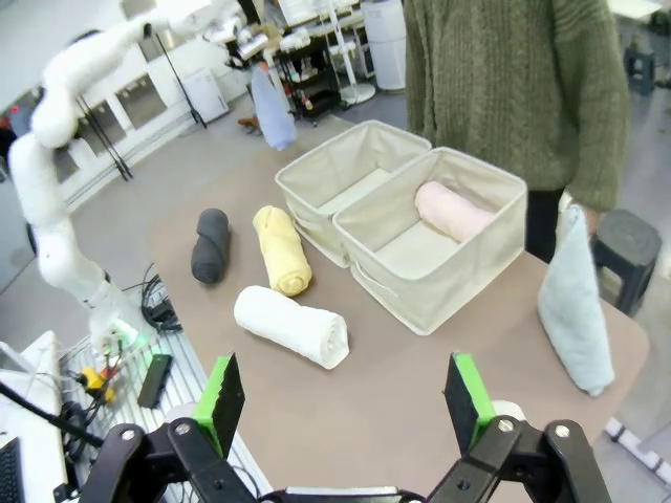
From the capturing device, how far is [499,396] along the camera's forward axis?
0.500 metres

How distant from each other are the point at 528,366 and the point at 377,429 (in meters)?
0.248

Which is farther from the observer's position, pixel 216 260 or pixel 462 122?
pixel 216 260

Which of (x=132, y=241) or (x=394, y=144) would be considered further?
(x=132, y=241)

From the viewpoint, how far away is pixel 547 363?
0.507m

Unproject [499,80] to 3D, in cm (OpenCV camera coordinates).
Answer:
(27.9, -30.8, 56.0)

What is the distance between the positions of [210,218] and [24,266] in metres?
4.137

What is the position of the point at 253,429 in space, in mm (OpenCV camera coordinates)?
(-136, 277, 574)

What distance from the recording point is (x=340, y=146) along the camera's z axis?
85.3cm

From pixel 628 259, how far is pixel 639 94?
252.4 cm

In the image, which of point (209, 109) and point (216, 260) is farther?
point (209, 109)

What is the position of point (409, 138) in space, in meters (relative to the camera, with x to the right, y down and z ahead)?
(0.157, -0.259, 0.777)

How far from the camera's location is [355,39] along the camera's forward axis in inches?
128.18

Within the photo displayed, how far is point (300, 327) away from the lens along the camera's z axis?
1.939ft

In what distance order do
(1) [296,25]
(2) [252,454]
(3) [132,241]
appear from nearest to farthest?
(2) [252,454] → (3) [132,241] → (1) [296,25]

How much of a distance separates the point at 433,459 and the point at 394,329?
231 millimetres

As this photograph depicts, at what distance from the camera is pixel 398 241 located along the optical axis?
2.486 ft

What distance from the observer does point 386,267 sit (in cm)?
54.3

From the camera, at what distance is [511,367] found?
0.524 m

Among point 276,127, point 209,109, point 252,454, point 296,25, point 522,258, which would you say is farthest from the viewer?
point 209,109

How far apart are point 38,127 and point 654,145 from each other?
3.231 metres

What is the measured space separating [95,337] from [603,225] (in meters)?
1.760

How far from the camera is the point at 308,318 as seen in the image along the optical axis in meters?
0.595
